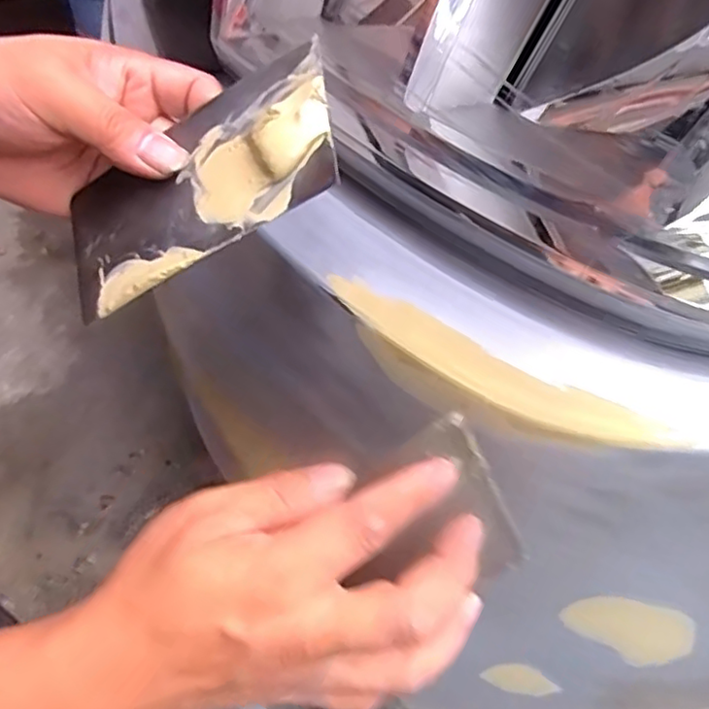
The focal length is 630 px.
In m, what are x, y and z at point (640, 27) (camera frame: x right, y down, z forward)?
(0.150, -0.172, 0.332)

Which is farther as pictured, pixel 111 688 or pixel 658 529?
pixel 658 529

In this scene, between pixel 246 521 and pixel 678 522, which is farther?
pixel 678 522

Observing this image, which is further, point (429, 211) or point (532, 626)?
point (532, 626)

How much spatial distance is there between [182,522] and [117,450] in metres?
1.026

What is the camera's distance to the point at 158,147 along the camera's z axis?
0.884 feet

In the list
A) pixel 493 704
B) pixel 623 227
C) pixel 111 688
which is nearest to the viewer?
pixel 111 688

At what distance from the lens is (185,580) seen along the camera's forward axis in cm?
21.9

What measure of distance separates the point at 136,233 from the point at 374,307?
0.110 metres

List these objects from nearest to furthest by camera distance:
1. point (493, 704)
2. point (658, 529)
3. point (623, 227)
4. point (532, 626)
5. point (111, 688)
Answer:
point (111, 688) → point (623, 227) → point (658, 529) → point (532, 626) → point (493, 704)

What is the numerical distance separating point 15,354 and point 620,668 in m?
1.298

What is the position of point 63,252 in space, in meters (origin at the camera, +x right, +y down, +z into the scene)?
(-0.726, -0.256, 1.578)

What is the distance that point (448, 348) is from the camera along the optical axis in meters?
0.274

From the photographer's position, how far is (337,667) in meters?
0.234

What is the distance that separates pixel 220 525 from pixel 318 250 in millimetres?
151

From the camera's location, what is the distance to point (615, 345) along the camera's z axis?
0.252 m

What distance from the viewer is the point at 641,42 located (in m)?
0.336

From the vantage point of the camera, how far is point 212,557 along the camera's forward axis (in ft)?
0.728

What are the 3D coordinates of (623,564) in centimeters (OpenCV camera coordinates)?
(12.5, 9.8, 29.5)

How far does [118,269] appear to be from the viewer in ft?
0.886

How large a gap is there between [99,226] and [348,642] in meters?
0.204

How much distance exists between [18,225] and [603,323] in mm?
1619

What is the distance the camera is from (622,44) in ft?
1.130
